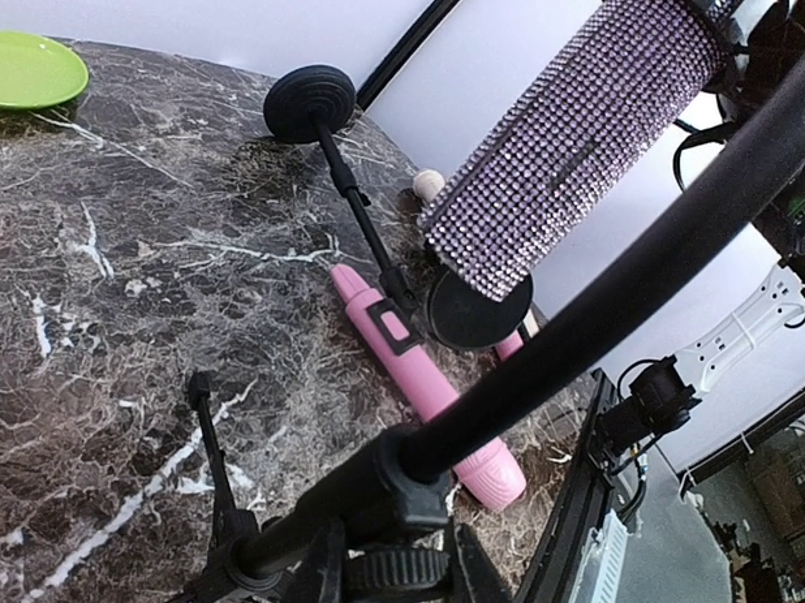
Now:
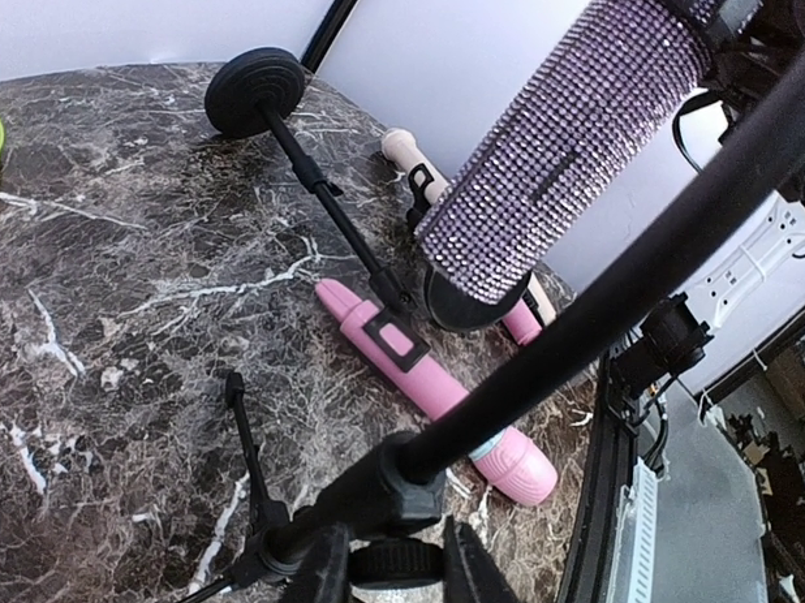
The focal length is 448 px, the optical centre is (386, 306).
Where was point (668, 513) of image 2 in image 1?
[635, 568]
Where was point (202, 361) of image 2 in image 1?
[218, 300]
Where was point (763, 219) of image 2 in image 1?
[756, 288]
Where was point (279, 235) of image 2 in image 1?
[307, 226]
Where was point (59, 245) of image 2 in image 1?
[115, 177]
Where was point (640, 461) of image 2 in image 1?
[612, 512]
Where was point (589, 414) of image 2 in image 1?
[568, 456]
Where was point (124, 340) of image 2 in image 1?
[154, 263]
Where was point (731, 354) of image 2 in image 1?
[717, 435]
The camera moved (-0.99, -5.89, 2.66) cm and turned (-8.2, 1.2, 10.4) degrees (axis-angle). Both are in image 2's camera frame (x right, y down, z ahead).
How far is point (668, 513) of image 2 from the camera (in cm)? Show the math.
Same point in image 1: (635, 568)
Lens distortion: too large to triangulate
Depth ≈ 42.0 cm
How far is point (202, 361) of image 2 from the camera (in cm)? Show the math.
Same point in image 1: (218, 300)
Lens distortion: too large to triangulate
Depth ≈ 26.4 cm
